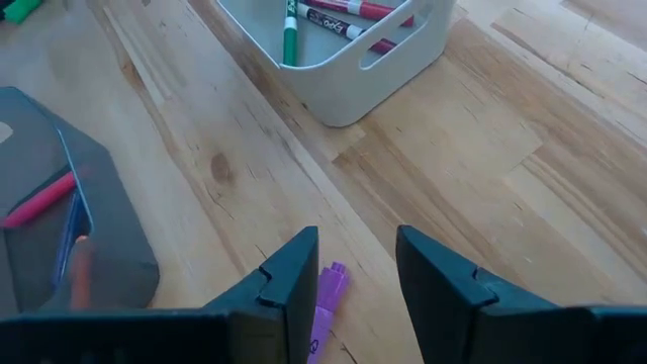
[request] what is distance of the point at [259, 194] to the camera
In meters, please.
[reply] 0.257 meters
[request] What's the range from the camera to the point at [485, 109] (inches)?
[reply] 9.2 inches
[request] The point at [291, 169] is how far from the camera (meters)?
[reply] 0.258 meters
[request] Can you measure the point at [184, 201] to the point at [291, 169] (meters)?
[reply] 0.096 meters
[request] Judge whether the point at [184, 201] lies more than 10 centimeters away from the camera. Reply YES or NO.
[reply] YES
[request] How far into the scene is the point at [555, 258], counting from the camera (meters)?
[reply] 0.191 meters
